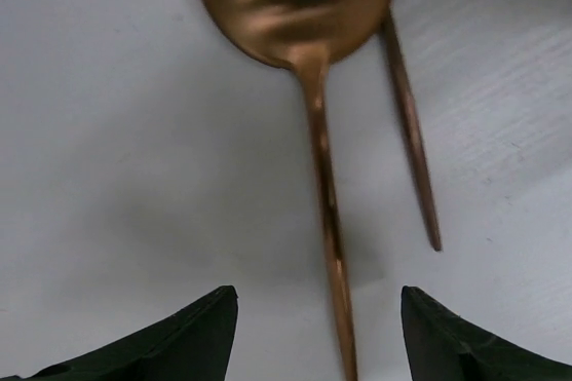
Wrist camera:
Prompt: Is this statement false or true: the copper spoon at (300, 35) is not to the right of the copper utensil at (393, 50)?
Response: true

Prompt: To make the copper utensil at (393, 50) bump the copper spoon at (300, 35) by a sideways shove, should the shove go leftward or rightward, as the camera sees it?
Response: leftward

